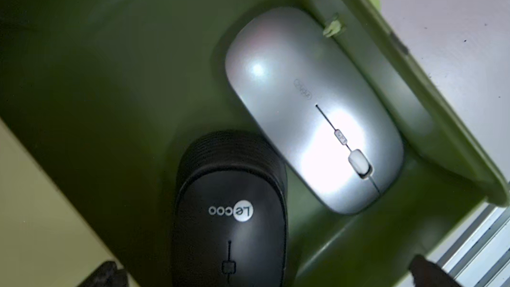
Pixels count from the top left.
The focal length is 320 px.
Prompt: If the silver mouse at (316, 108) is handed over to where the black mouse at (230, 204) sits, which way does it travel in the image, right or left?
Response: left

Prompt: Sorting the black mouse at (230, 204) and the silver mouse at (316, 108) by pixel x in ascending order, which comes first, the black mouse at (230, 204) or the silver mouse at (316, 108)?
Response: the black mouse

